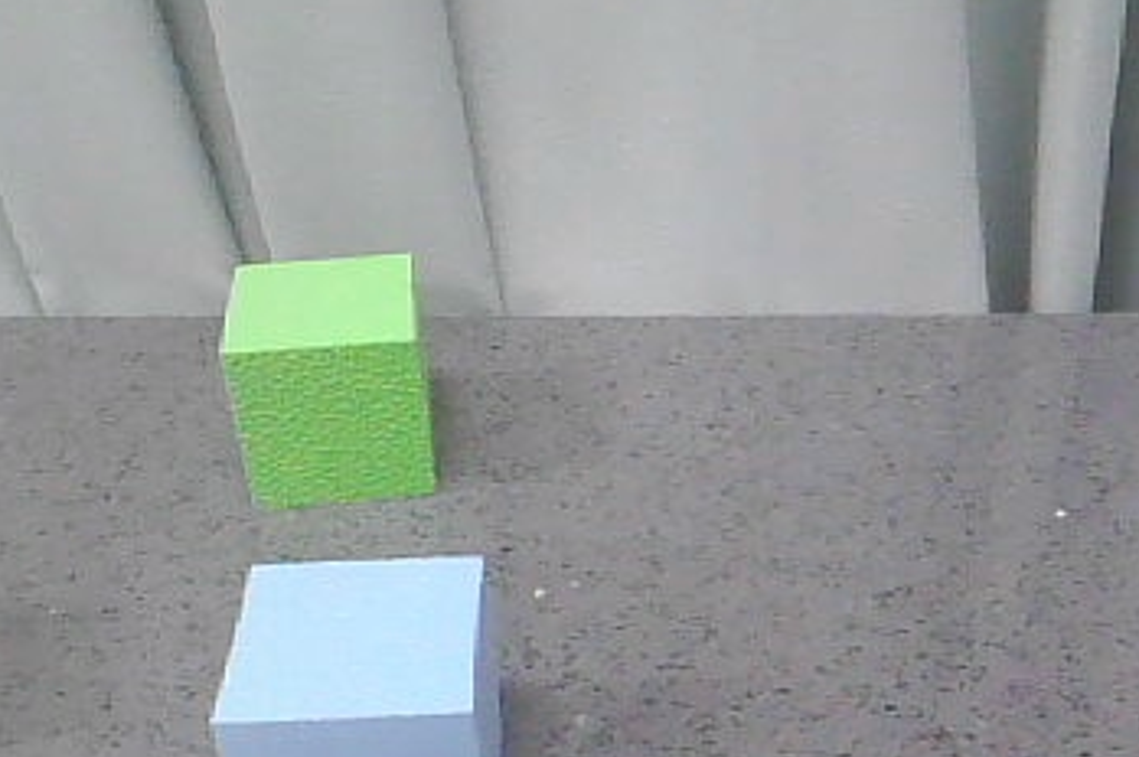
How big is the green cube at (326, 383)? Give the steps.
True span: about 8.2 cm
Endpoints: (314, 262), (338, 502)
Apparent span = sqrt((338 - 314)^2 + (502 - 262)^2) = 241 px
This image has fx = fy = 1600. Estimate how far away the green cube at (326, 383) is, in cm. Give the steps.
Distance = focal length * true span / apparent span = 1600 * 8.2 / 241 = 54.4 cm
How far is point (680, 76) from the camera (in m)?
0.600
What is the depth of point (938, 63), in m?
0.593
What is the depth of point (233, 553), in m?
0.519
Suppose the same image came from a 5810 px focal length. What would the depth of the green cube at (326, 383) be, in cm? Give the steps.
Distance = focal length * true span / apparent span = 5810 * 8.2 / 241 = 197.7 cm
